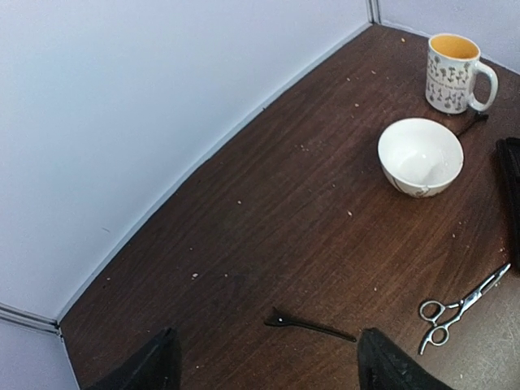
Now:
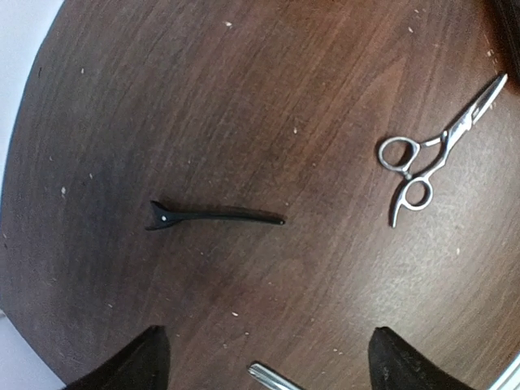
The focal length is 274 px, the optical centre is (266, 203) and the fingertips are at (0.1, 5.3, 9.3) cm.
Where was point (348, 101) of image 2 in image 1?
[408, 277]
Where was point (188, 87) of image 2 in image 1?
[317, 246]
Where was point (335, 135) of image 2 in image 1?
[397, 295]
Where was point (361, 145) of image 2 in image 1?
[411, 303]
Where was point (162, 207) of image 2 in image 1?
[278, 313]
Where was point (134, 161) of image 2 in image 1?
[266, 279]
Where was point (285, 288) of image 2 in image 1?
[344, 383]
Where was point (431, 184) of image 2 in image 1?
[448, 331]
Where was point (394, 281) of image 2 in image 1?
out of view
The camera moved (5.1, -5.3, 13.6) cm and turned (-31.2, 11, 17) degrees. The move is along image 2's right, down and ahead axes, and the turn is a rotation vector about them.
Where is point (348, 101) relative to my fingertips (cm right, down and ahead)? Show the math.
In image 1: (408, 277)
Lens distortion: too large to triangulate
Depth by eye ~ 18.8 cm
Right of the camera ~ 6.0 cm
Down from the camera ~ -7.5 cm
From the fingertips = (right, down, depth) - fingertips = (6.0, -7.5, 18.8) - (0.1, 5.3, 9.3) = (5.9, -12.8, 9.5) cm
Between the fingers? no
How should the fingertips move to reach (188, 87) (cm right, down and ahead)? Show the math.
In image 1: (317, 246)
Lens distortion: too large to triangulate
Depth by eye ~ 21.2 cm
Right of the camera ~ -6.6 cm
Down from the camera ~ -9.8 cm
From the fingertips = (right, down, depth) - fingertips = (-6.6, -9.8, 21.2) - (0.1, 5.3, 9.3) = (-6.7, -15.1, 11.9) cm
Between the fingers? no
